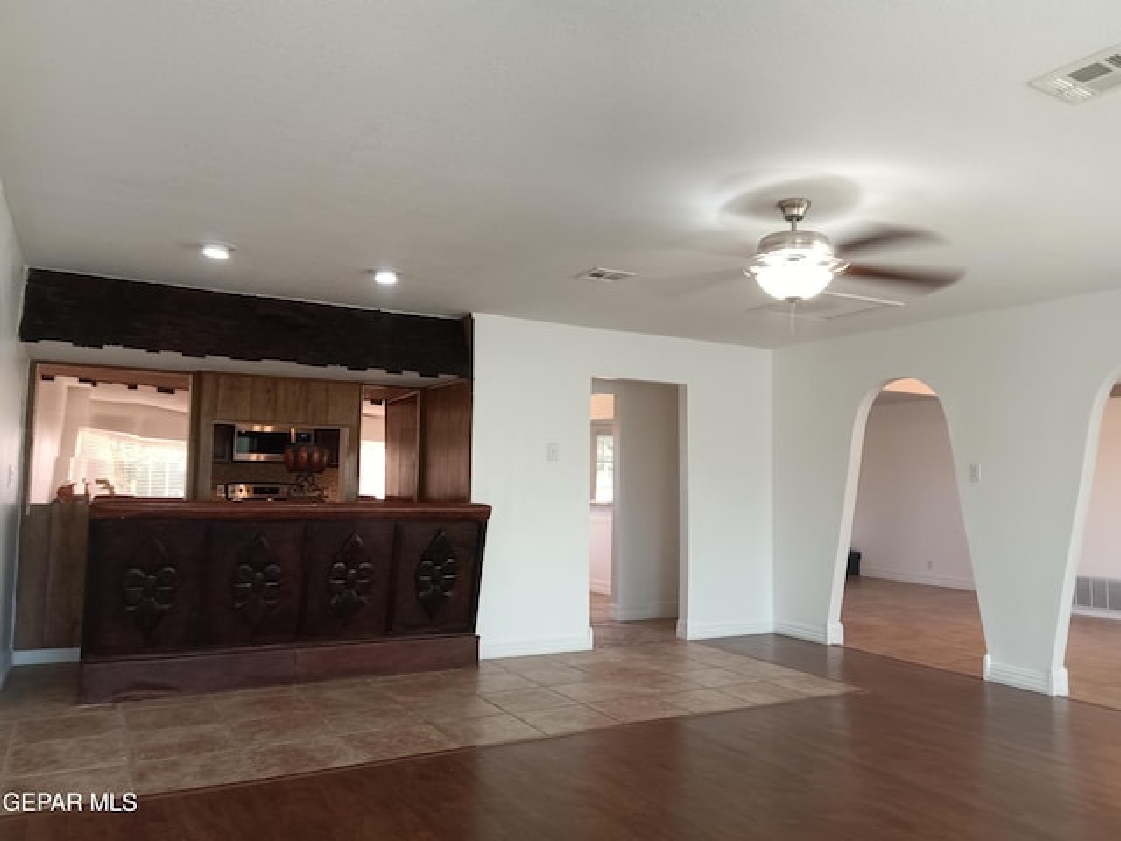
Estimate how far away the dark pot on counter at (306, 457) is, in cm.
583.2
